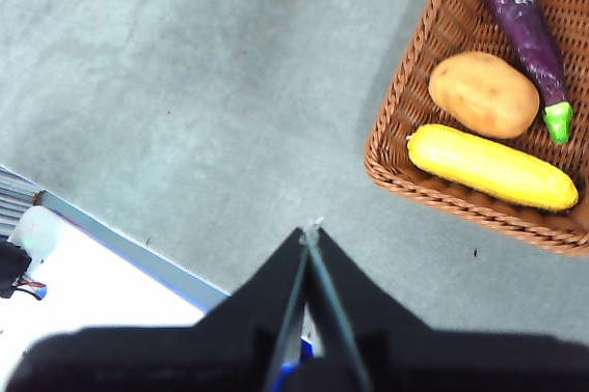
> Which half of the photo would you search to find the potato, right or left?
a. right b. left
a.
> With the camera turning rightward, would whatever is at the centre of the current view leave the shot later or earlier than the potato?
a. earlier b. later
a.
